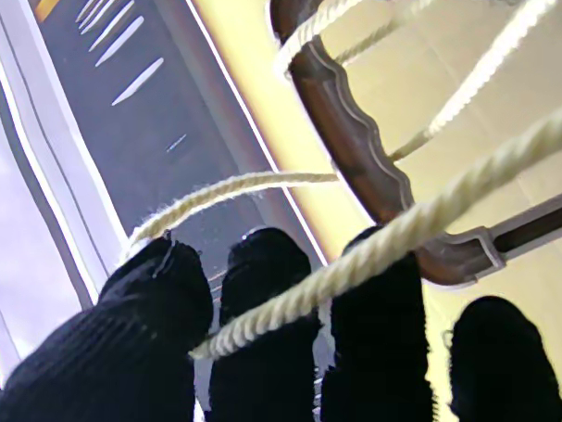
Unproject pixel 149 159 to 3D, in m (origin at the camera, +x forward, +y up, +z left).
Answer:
(0.532, 0.053, 0.141)

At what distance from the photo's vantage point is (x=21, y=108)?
64.6cm

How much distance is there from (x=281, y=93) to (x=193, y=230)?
0.156 metres

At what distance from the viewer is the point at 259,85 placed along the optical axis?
470 millimetres

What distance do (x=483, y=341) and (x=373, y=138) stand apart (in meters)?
0.094

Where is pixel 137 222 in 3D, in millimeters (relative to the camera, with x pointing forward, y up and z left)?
(544, -13, 158)

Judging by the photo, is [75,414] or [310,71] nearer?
[75,414]

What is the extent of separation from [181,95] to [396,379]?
0.448m

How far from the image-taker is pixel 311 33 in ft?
0.589

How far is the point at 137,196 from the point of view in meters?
0.543

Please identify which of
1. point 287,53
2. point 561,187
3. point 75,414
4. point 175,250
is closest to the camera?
point 75,414

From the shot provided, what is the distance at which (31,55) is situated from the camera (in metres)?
0.630

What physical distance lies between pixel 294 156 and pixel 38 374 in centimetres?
39.8

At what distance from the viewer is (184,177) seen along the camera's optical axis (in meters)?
0.510

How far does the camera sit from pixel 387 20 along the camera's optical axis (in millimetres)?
409

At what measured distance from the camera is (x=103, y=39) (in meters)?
0.564

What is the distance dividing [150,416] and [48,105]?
630mm

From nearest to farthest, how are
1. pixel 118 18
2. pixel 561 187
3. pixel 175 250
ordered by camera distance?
pixel 175 250, pixel 561 187, pixel 118 18

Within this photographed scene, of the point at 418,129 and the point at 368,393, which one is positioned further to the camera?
the point at 418,129

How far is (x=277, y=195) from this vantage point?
0.455 meters

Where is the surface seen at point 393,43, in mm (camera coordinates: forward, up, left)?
(416, 133, -89)

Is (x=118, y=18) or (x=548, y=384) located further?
(x=118, y=18)

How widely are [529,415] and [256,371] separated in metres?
0.055
